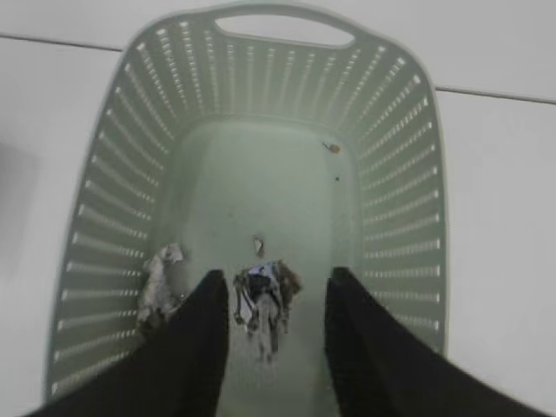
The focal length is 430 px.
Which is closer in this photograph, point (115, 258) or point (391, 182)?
point (115, 258)

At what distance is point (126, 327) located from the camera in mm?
219

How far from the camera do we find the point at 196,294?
0.331ft

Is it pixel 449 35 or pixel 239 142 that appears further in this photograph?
pixel 449 35

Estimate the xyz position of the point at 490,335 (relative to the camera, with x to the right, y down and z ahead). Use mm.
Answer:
(130, 89, 266)

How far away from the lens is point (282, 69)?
23.5 centimetres

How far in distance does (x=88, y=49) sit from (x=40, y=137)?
2.65 inches

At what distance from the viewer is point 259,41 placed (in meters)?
0.215

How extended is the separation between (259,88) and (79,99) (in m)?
0.121

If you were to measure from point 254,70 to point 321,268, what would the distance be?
12.4 cm

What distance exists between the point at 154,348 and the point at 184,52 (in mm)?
169

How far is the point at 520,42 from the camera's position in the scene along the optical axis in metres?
0.317

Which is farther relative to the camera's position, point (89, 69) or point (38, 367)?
point (89, 69)

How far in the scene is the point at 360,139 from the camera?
0.267 meters

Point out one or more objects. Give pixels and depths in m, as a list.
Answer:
- green basket [395, 182]: 0.233 m

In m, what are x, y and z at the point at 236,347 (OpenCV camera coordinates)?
(-0.025, 0.091, 0.248)

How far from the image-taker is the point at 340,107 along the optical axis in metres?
0.260

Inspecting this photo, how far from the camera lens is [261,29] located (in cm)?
30.4
